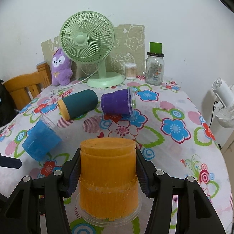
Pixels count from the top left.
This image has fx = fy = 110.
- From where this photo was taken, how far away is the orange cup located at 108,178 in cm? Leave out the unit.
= 7.8
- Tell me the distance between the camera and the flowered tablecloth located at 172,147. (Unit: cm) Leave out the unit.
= 20.6
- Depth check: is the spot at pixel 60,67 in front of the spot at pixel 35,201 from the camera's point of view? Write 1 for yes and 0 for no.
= 0
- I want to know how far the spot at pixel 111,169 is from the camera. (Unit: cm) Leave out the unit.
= 7.9
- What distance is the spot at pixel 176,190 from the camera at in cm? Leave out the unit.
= 6.1
